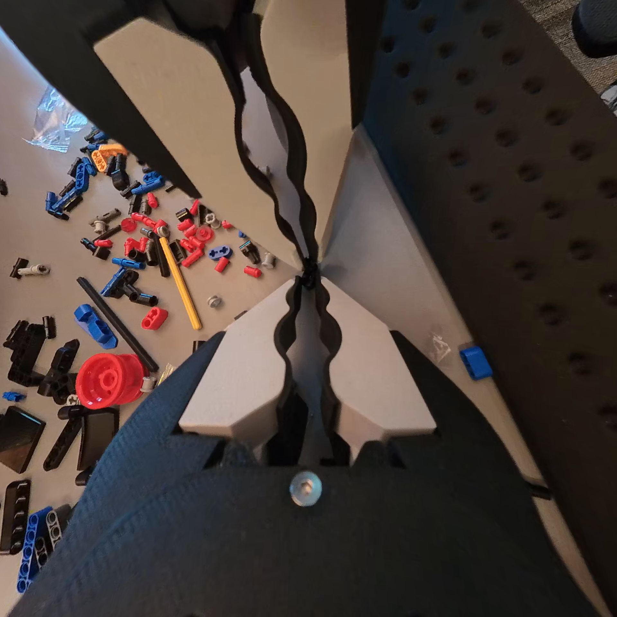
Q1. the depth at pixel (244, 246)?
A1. 16.0 cm, roughly.

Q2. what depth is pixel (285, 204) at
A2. It's about 16.8 cm away.

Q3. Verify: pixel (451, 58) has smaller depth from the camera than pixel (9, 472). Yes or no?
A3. yes

